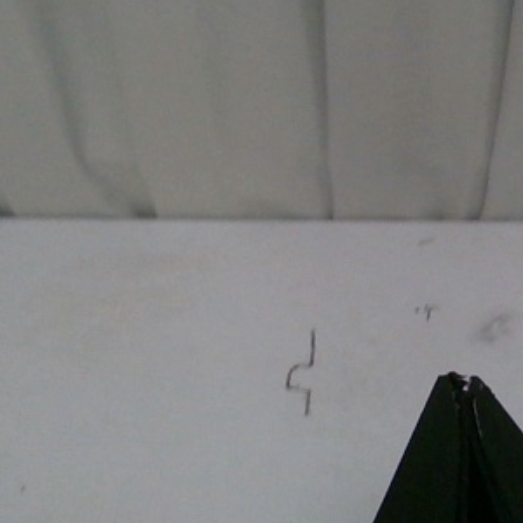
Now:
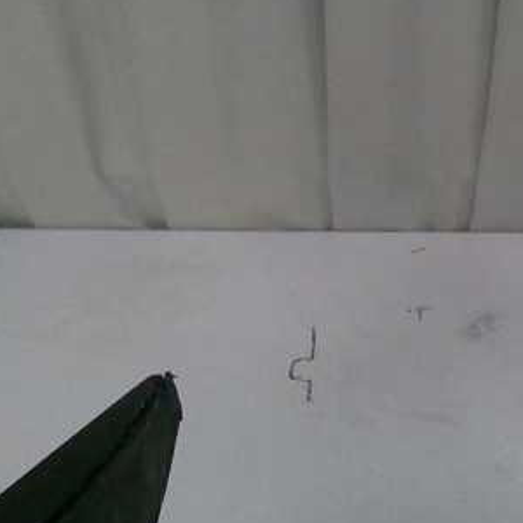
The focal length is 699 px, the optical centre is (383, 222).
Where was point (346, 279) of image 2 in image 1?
[347, 275]
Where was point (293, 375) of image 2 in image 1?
[291, 385]
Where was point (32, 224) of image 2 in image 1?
[10, 211]
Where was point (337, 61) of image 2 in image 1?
[337, 37]
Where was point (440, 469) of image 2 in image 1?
hidden
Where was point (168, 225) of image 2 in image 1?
[156, 213]
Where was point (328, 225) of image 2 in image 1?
[329, 214]
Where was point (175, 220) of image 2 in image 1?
[163, 207]
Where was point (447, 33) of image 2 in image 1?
[459, 6]
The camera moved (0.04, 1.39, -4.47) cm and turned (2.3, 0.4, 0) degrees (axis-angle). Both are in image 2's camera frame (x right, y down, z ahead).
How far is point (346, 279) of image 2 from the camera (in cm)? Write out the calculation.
Same point in image 1: (347, 275)
Lens distortion: small
Without the rotation = (347, 275) rotated by (-2.3, -0.4, 0) degrees = (342, 303)
Disparity in y = 303 - 279 = 24 px
Pixels from centre = 303 - 222 = 81 px
Depth = (focal length * move down - pixels from centre * move ahead) / disparity = (699 * 1.39 - 81 * (-4.47)) / 24 = (971.61 - (-362.07)) / 24 = 1333.68 / 24 = 55.6 cm
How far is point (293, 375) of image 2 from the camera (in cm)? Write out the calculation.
Same point in image 1: (291, 385)
Lens distortion: small
Without the rotation = (291, 385) rotated by (-2.3, -0.4, 0) degrees = (285, 415)
Disparity in y = 415 - 375 = 40 px
Pixels from centre = 415 - 222 = 193 px
Depth = (focal length * move down - pixels from centre * move ahead) / disparity = (699 * 1.39 - 193 * (-4.47)) / 40 = (971.61 - (-862.71)) / 40 = 1834.32 / 40 = 45.9 cm
